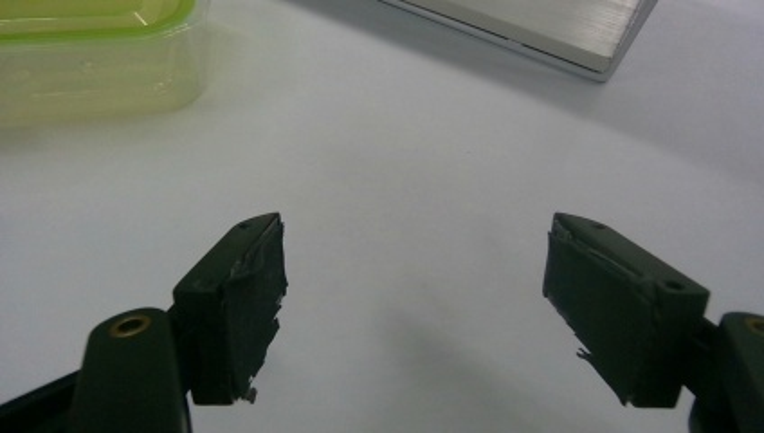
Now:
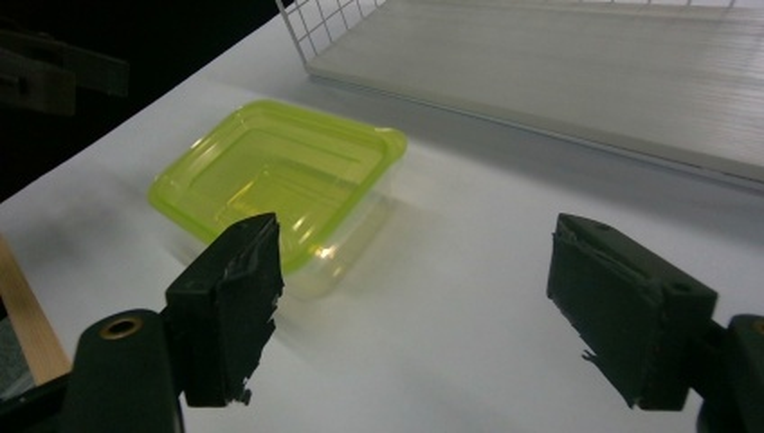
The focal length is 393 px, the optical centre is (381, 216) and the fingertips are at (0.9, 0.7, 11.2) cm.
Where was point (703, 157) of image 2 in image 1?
[514, 29]
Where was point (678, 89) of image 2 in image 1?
out of view
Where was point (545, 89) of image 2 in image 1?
out of view
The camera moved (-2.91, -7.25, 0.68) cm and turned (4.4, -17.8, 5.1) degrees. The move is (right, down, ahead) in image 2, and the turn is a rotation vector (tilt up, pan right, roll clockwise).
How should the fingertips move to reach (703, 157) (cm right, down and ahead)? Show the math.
Same point in image 1: (514, 29)
Lens distortion: small
With the camera's turn undone = (514, 29) rotated by (-4.4, 17.8, -5.1) degrees = (643, 20)
Parallax in y = 20 - 157 = -137 px
Pixels from centre = 20 - 216 = -196 px
Depth = (focal length * move down - pixels from centre * move ahead) / parallax = (393 * (-7.25) - (-196) * 0.68) / (-137) = (-2849.25 - (-133.28)) / (-137) = -2715.97 / (-137) = 19.8 cm
Right of the camera ≈ 16.4 cm
Down from the camera ≈ -3.0 cm
Offset = (right, down, depth) - fingertips = (16.4, -3.0, 19.8) - (0.9, 0.7, 11.2) = (15.5, -3.7, 8.6) cm
Is that point where the fingertips would close? no
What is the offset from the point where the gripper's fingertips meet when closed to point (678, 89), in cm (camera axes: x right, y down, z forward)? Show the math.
Same point in image 1: out of view, so can't triangulate
Estimated depth ≈ 24.1 cm
Right of the camera ≈ 18.4 cm
Down from the camera ≈ -7.9 cm
Offset = (right, down, depth) - fingertips = (18.4, -7.9, 24.1) - (0.9, 0.7, 11.2) = (17.5, -8.6, 12.9) cm
Is that point where the fingertips would close? no
